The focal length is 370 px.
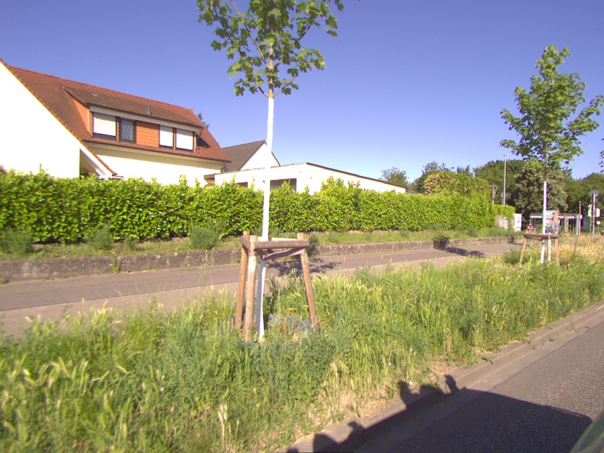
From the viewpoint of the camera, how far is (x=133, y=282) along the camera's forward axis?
6.73 m

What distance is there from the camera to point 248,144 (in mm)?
45490

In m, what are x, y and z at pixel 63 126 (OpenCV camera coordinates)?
(-9.20, -3.71, 14.79)

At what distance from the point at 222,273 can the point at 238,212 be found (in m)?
3.53

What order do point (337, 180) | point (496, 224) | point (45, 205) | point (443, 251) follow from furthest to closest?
point (496, 224) → point (337, 180) → point (443, 251) → point (45, 205)

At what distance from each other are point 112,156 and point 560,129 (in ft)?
57.3

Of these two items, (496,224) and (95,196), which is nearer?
(95,196)

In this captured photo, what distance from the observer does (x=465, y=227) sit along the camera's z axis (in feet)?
76.0

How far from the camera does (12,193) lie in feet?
24.1

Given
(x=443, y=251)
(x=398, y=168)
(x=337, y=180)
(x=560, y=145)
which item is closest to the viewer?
(x=560, y=145)

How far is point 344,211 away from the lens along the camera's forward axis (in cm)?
1441

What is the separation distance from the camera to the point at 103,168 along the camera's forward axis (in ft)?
52.0

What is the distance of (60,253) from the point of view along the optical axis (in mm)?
7294

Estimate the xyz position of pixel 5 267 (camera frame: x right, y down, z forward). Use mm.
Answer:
(-5028, 673, 6563)

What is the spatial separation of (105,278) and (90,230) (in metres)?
1.74

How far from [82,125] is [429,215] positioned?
55.3 ft

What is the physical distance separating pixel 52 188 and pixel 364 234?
9657mm

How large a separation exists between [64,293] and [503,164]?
76193 millimetres

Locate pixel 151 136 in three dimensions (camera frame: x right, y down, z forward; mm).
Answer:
(-7514, -4313, 18965)

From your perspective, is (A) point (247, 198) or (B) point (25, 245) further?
(A) point (247, 198)

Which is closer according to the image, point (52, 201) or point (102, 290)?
point (102, 290)

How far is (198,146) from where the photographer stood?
20829 millimetres

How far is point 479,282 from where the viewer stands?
6362 mm
